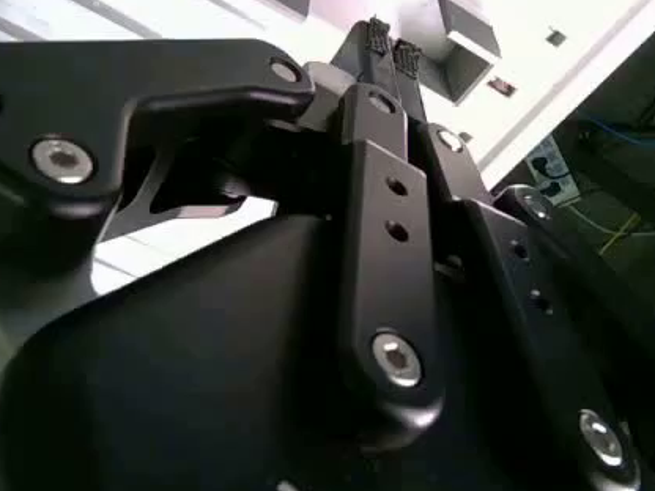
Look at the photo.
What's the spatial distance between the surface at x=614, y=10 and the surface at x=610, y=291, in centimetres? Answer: About 27.6 cm
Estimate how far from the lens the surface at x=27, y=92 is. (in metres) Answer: About 0.078 m
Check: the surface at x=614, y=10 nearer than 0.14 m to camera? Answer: No
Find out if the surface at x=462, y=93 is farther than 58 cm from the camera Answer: No
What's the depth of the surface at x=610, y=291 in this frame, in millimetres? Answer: About 113 mm
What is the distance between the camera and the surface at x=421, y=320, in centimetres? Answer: About 8.0 cm
